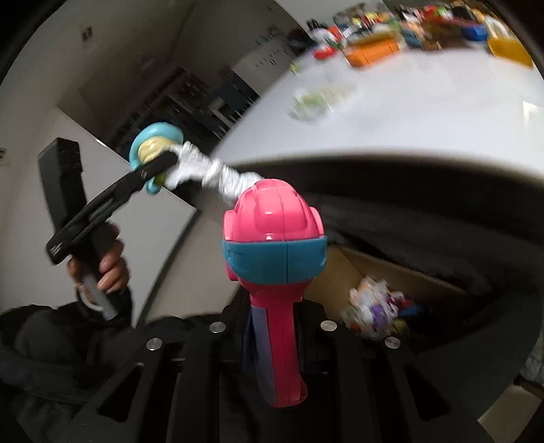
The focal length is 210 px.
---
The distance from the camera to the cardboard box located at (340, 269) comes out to 60 cm.
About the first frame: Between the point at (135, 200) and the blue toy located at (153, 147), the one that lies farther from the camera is the point at (135, 200).
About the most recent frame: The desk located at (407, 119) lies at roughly 13 cm from the camera.
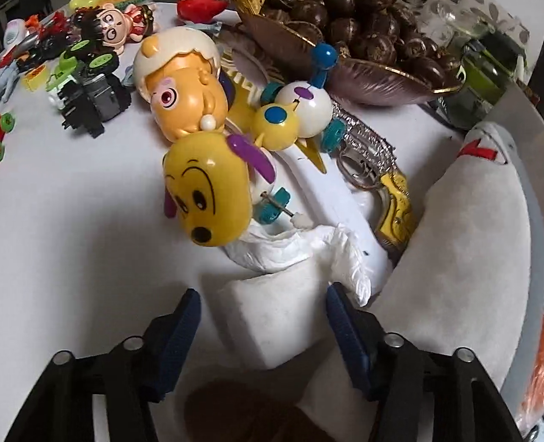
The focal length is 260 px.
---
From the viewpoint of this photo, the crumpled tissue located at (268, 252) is 11 cm away.
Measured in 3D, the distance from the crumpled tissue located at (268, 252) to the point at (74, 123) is 16 cm.
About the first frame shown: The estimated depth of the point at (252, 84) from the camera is 253 cm.
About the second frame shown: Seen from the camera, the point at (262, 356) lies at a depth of 10 cm.
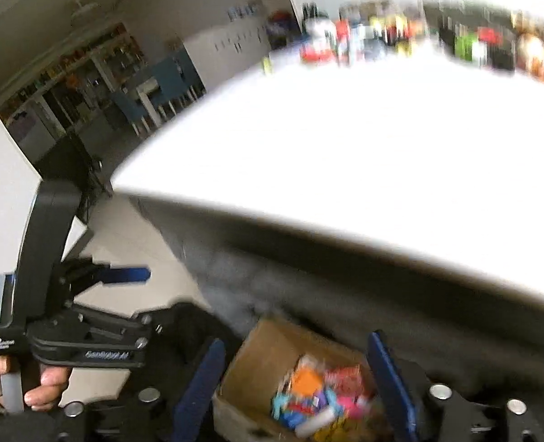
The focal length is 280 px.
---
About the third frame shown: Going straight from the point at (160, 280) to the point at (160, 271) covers 6 cm.
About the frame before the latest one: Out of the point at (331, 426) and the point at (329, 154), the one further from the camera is the point at (329, 154).
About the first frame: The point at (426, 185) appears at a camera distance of 13 cm.
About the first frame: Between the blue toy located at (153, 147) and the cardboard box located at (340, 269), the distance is 57 cm.
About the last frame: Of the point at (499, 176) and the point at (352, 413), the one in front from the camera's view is the point at (499, 176).
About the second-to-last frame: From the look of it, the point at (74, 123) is 13 cm from the camera.
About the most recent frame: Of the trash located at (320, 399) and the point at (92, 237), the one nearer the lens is the trash located at (320, 399).
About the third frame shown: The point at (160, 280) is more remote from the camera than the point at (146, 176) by 109 cm.
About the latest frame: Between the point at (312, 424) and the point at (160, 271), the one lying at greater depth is the point at (160, 271).
